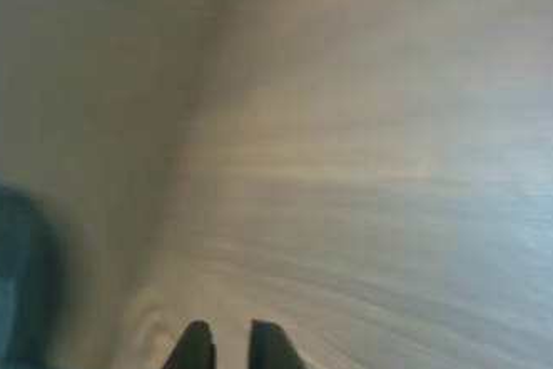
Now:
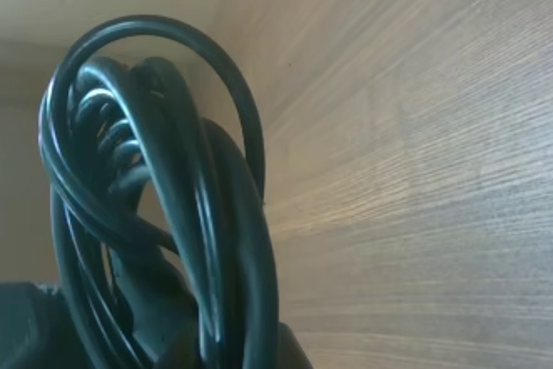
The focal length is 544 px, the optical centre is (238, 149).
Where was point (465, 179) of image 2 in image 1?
[507, 179]
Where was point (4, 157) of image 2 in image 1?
[10, 13]
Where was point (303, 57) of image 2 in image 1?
[359, 5]
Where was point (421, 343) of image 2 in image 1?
[402, 321]
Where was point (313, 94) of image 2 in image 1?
[358, 46]
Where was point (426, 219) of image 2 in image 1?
[449, 206]
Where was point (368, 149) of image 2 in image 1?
[405, 119]
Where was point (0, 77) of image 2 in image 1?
out of view
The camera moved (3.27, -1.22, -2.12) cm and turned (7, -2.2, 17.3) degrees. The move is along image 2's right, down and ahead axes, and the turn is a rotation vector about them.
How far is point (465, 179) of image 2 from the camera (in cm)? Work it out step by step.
In image 1: (507, 179)
Lens distortion: small
With the camera's turn undone = (507, 179) rotated by (-7, 2.2, -17.3) degrees = (541, 159)
Disparity in x = 541 − 465 = 76 px
Pixels from centre = 541 − 238 = 303 px
Depth = (focal length × move right − pixels from centre × move ahead) / disparity = (544 × 3.27 − 303 × (-2.12)) / 76 = (1778.88 − (-642.36)) / 76 = 2421.24 / 76 = 31.9 cm
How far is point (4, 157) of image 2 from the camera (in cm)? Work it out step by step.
In image 1: (10, 13)
Lens distortion: small
With the camera's turn undone = (10, 13) rotated by (-7, 2.2, -17.3) degrees = (18, 150)
Disparity in x = 18 − 4 = 14 px
Pixels from centre = 18 − 238 = -220 px
Depth = (focal length × move right − pixels from centre × move ahead) / disparity = (544 × 3.27 − (-220) × (-2.12)) / 14 = (1778.88 − 466.4) / 14 = 1312.48 / 14 = 93.7 cm
